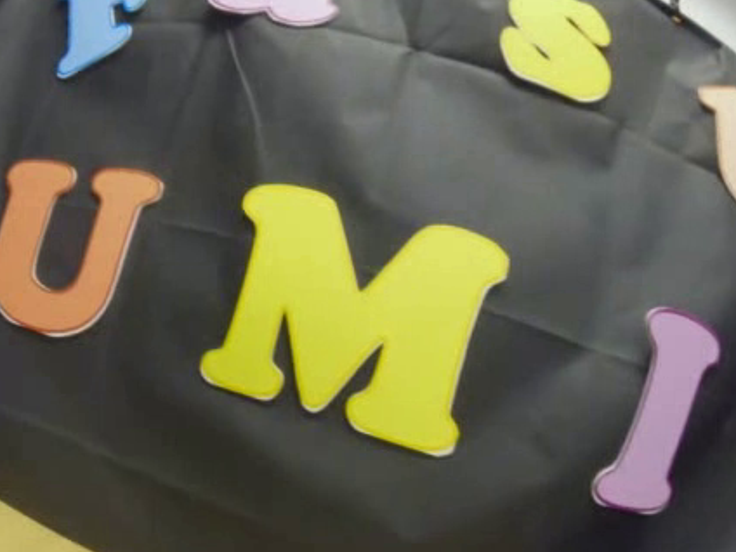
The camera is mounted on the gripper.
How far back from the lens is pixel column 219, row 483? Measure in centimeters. It's about 66.8cm away.
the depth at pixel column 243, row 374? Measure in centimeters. Roughly 68.1cm from the viewpoint.
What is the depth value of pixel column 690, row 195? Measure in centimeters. It's about 72.2cm away.
